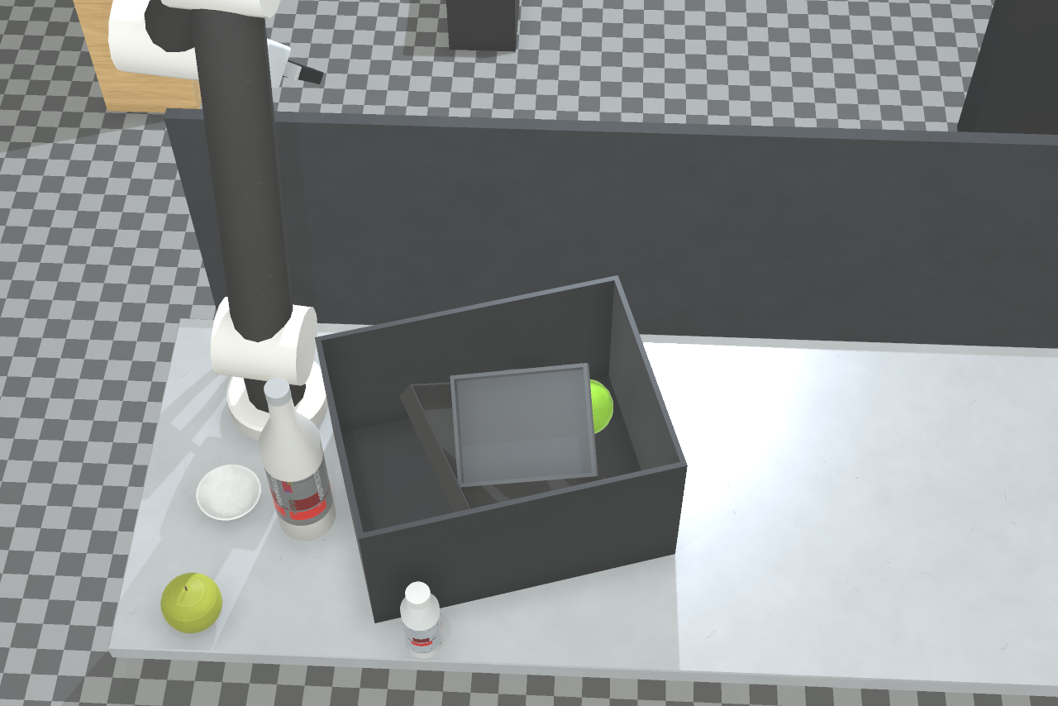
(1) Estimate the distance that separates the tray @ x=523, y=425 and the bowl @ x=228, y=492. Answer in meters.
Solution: Approximately 0.44 meters.
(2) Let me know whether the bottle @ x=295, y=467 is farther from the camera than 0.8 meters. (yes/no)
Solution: yes
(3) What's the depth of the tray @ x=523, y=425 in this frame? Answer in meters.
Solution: Estimated at 1.97 meters.
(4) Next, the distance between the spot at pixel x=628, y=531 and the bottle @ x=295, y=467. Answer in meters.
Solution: Just about 0.42 meters.
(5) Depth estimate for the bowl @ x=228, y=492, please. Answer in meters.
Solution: I'd say 2.14 meters.
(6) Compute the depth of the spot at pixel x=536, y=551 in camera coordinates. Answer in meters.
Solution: Its depth is about 1.99 meters.
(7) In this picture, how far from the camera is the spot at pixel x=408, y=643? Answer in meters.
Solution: 1.98 meters.
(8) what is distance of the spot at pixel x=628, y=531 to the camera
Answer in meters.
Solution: It's 2.00 meters away.
